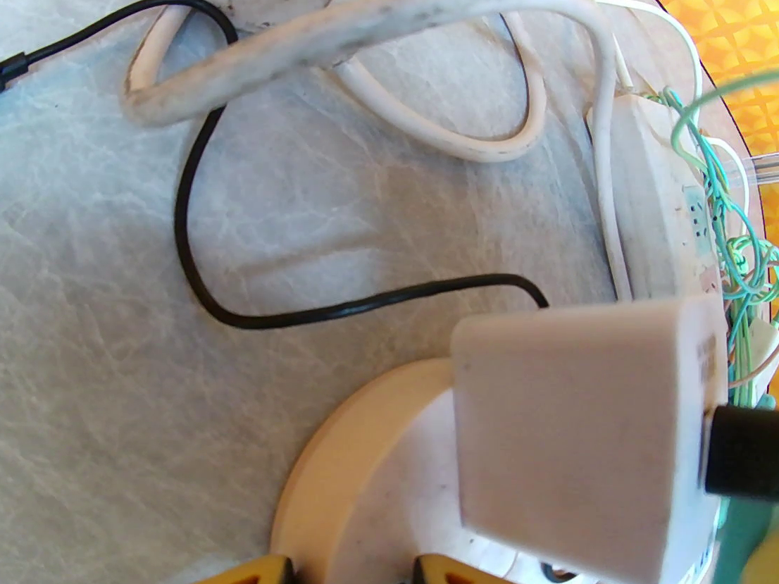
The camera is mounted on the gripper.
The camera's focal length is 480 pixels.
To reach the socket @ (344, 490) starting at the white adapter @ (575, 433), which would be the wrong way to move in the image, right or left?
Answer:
Right.
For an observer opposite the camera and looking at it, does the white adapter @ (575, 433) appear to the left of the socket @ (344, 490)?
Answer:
Yes.
